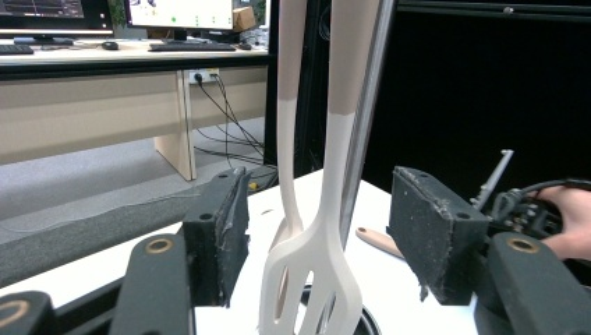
(1) Compute the depth of pixel x=516, y=284 in camera coordinates.
Solution: Approximately 0.056 m.
(2) Compute the depth of pixel x=252, y=157 in camera coordinates.
Solution: Approximately 2.124 m.
(3) Compute the depth of pixel x=3, y=148 in camera coordinates.
Solution: Approximately 1.182 m.
(4) Compute the depth of pixel x=247, y=155 in camera coordinates.
Solution: Approximately 2.138 m.
